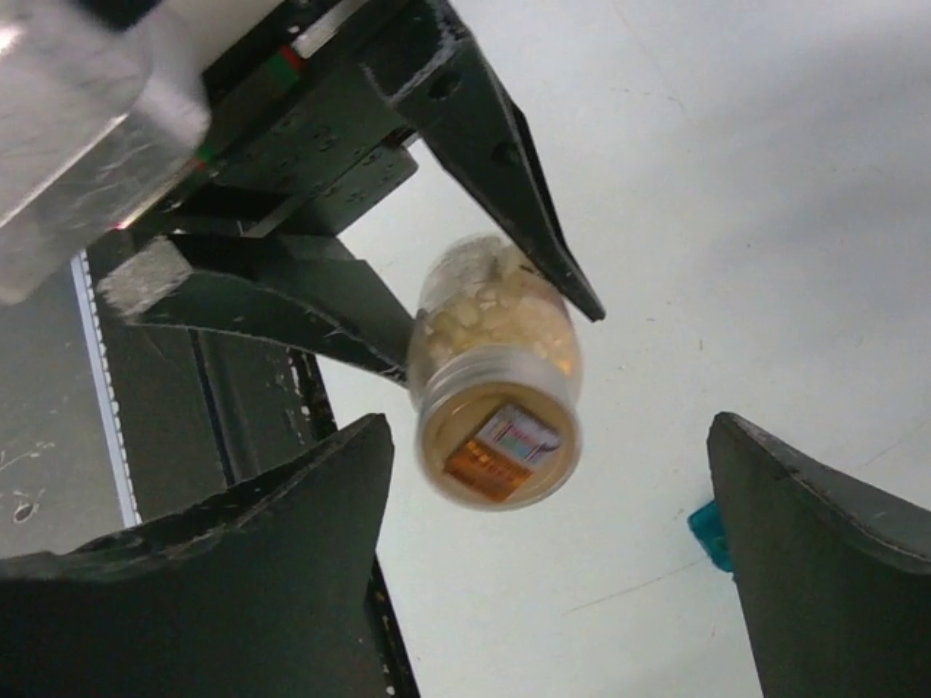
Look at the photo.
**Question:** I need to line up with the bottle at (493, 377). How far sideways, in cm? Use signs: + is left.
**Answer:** 1.3

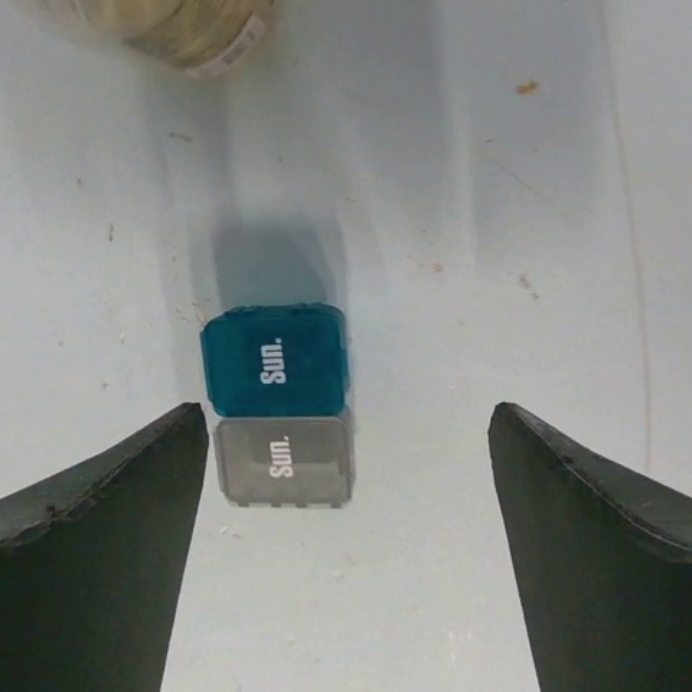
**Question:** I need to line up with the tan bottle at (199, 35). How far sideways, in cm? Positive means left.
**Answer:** 3.4

